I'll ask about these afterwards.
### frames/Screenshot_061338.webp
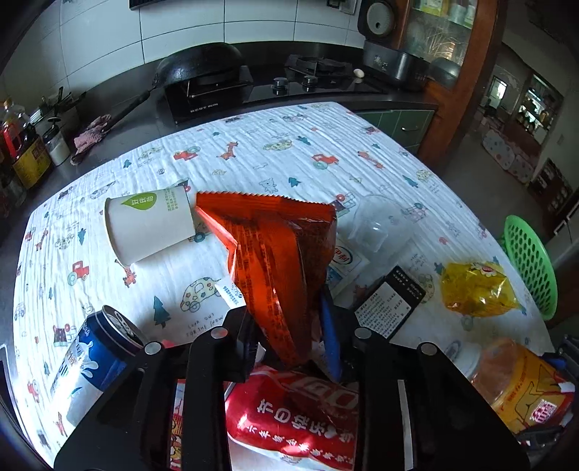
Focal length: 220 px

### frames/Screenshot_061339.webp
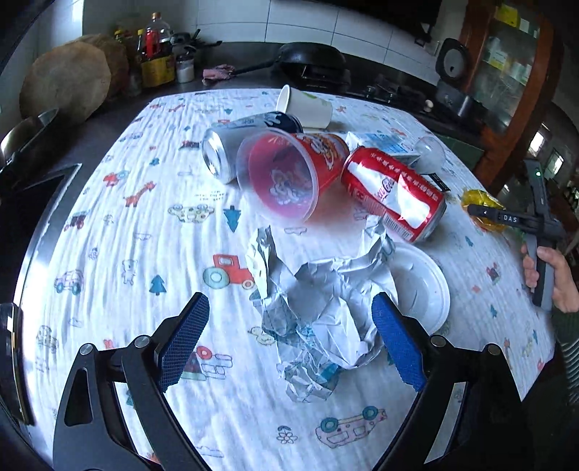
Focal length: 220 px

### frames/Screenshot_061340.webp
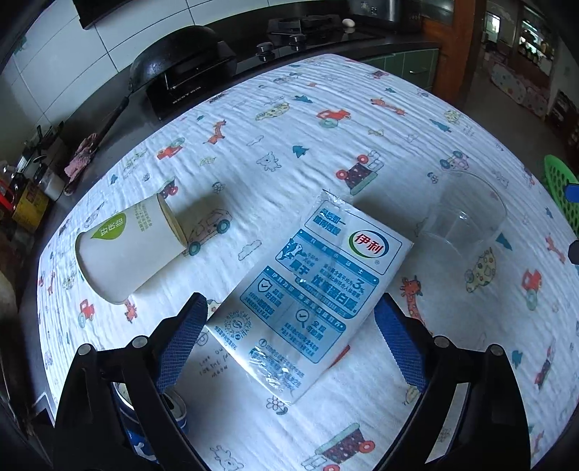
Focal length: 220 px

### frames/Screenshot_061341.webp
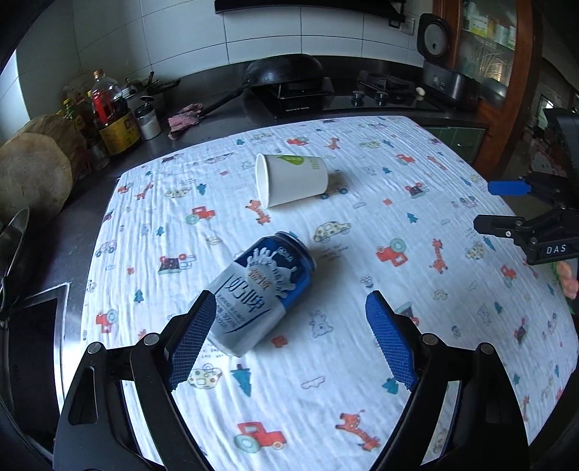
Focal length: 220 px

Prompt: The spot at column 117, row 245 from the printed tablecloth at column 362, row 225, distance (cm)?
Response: 36.9 cm

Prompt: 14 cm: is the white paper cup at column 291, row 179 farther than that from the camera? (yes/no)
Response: yes

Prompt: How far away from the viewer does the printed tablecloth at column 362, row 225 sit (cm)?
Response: 27.6 cm

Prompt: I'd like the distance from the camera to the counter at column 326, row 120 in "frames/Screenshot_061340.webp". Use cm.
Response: 23.1 cm

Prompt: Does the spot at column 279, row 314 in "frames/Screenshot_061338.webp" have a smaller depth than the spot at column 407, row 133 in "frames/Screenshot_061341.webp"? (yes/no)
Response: yes

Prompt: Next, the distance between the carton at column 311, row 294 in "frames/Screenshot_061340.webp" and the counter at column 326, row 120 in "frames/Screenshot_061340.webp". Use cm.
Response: 20.5 cm

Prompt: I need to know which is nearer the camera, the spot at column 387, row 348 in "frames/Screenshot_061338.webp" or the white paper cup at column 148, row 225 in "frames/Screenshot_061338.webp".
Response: the spot at column 387, row 348 in "frames/Screenshot_061338.webp"

